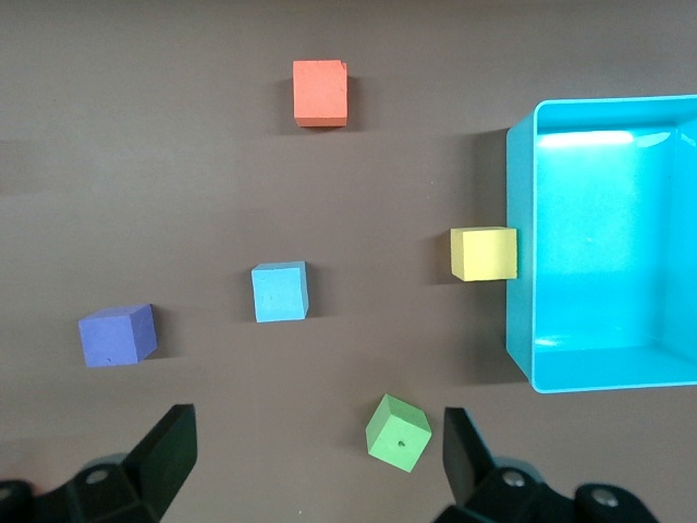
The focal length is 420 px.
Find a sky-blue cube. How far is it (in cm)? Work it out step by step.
Pixel: (279, 283)
Edge pixels: (254, 294), (306, 289)
Size in pixels = √((306 - 254)² + (294 - 289)²) = 52 px
True size ≈ 6.1 cm
Distance from the camera = focal length × true size / size in pixels = 420 × 6.1 / 52 = 49.3 cm
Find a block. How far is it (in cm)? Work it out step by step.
Pixel: (398, 430)
Edge pixels: (384, 460), (411, 405)
Size in pixels = √((411 - 384)² + (460 - 405)²) = 61 px
True size ≈ 7.8 cm
Distance from the camera = focal length × true size / size in pixels = 420 × 7.8 / 61 = 53.7 cm
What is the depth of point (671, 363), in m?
0.520
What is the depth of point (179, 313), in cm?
55.6
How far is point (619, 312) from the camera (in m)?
0.569
